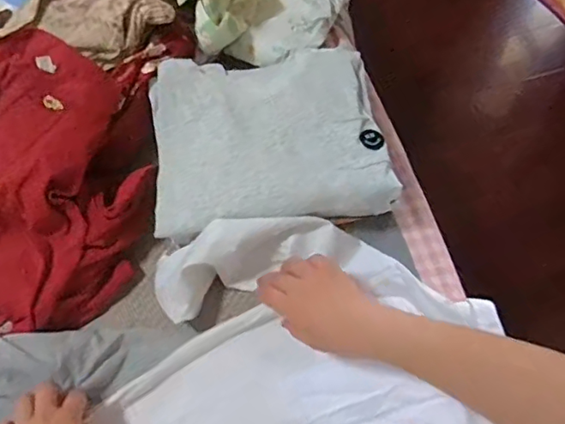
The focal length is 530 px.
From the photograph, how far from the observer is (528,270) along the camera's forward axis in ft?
5.916

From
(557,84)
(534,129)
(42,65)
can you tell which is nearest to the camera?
(42,65)

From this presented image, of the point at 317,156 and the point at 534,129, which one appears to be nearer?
the point at 317,156

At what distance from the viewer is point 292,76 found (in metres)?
0.684

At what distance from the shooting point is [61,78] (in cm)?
61.0

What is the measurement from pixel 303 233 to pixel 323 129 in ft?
0.419

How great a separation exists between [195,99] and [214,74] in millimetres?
45

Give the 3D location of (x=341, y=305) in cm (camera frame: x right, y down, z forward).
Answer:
(5.6, 8.7, 52.7)

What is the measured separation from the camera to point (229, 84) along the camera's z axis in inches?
26.60

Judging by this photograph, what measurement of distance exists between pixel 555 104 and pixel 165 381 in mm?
1601

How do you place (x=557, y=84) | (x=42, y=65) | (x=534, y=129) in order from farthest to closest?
(x=534, y=129) > (x=557, y=84) > (x=42, y=65)

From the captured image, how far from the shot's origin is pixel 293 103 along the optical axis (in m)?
0.662

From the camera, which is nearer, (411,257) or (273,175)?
(273,175)

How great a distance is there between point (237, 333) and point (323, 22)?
44.4 centimetres

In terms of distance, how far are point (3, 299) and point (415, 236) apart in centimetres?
50.7

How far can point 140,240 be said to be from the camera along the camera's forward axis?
2.200 ft

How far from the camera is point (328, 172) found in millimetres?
595

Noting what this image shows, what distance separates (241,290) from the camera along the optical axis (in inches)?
25.38

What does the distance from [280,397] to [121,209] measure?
276 millimetres

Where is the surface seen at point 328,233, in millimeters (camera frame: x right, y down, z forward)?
(52, 21, 618)

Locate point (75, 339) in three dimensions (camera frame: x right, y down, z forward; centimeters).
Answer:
(-23.5, 13.9, 61.1)

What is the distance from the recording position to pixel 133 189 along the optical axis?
62.3cm
